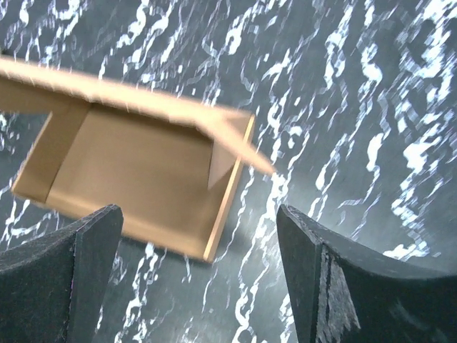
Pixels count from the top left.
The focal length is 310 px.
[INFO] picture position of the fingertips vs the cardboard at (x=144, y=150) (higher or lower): Lower.
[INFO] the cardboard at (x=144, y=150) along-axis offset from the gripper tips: 0.234m.
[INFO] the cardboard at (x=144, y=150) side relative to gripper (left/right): Left.
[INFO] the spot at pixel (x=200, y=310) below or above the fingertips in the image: Below.
